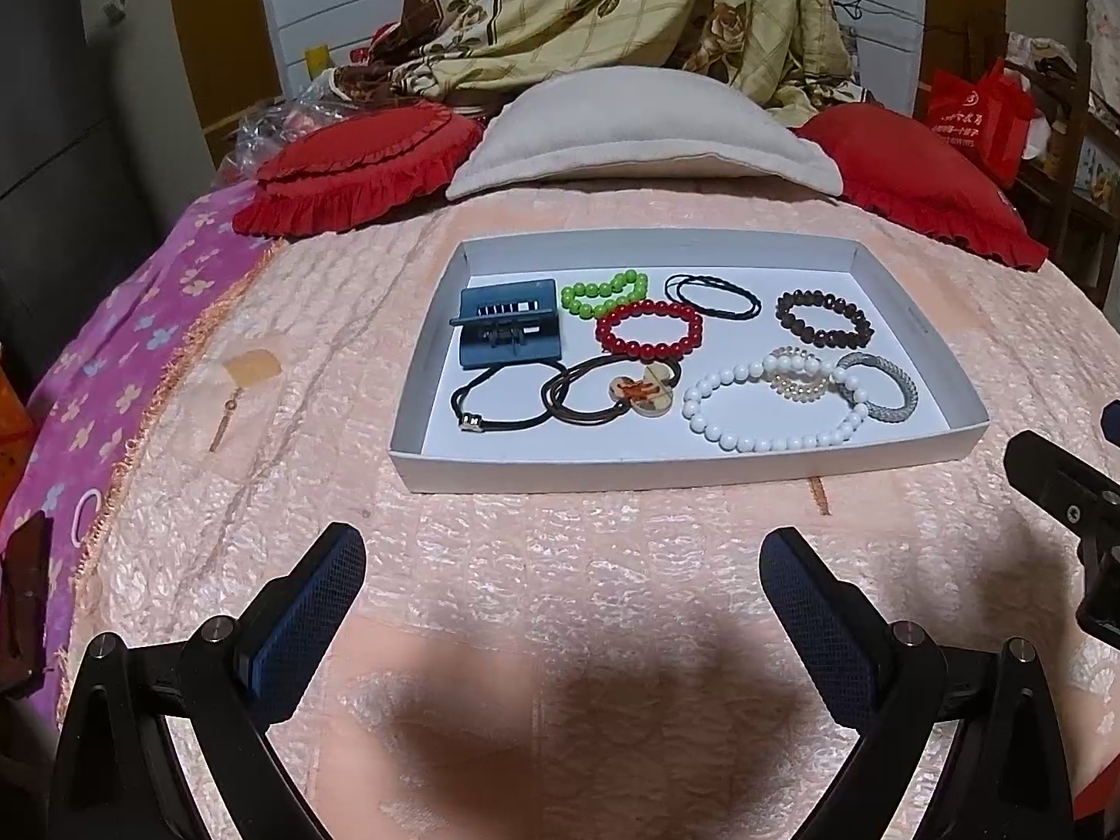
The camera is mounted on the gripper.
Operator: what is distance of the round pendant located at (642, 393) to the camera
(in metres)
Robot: Roughly 0.259 m from the viewpoint.
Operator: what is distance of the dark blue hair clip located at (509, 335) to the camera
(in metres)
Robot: Roughly 0.288 m from the viewpoint.
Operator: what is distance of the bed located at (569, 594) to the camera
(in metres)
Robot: Roughly 0.194 m from the viewpoint.
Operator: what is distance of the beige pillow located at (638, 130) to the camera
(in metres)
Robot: Roughly 0.430 m from the viewpoint.
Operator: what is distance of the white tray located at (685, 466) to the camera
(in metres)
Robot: Roughly 0.210 m from the viewpoint.
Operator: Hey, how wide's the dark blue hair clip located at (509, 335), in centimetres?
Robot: Around 6.2 cm, I'd say.
